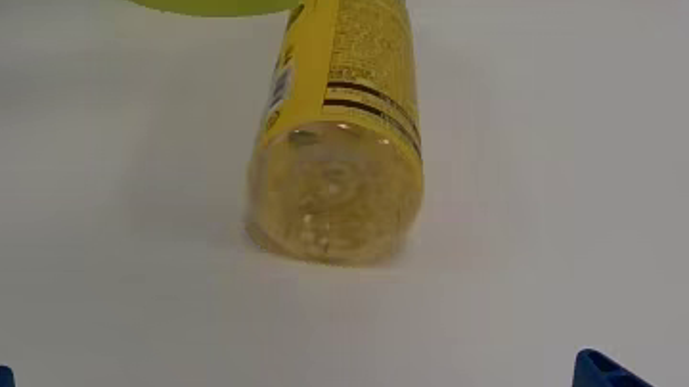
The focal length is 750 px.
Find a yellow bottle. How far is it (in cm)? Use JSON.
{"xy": [337, 125], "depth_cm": 24.8}
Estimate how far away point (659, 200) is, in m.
0.340
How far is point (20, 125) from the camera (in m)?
0.349
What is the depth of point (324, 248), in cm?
28.0
